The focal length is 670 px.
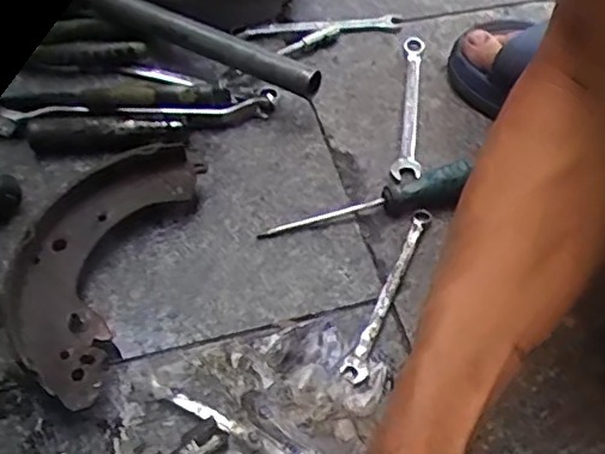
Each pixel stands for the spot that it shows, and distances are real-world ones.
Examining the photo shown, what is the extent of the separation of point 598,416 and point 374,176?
0.25 m

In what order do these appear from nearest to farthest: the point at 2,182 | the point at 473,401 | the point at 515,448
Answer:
the point at 473,401
the point at 515,448
the point at 2,182

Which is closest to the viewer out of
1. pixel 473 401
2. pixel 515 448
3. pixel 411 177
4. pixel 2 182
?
pixel 473 401

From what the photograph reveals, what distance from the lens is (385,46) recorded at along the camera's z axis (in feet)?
2.15

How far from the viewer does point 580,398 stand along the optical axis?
17.45 inches

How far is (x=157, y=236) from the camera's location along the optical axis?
513mm

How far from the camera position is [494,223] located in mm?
329

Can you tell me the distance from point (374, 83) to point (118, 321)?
0.32 metres

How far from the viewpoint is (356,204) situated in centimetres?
53.2

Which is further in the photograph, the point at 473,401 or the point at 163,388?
the point at 163,388

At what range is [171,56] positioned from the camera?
0.61 metres

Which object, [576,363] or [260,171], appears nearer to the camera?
[576,363]

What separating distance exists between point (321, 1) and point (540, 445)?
46.8 centimetres

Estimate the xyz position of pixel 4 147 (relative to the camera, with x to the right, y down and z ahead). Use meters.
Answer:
(-0.241, -0.063, 0.564)

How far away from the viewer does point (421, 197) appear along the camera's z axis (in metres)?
0.53

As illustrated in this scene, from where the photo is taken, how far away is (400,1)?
70.0 centimetres

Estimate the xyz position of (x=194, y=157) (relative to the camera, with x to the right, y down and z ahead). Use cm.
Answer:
(-8.6, -5.5, 54.7)

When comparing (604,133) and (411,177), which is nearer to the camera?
(604,133)

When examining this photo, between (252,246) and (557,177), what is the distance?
0.25m

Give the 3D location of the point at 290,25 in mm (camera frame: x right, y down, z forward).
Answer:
(-11, -194, 664)

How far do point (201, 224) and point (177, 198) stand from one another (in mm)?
27

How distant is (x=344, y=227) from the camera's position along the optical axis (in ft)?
1.72

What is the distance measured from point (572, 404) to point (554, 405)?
0.01 meters
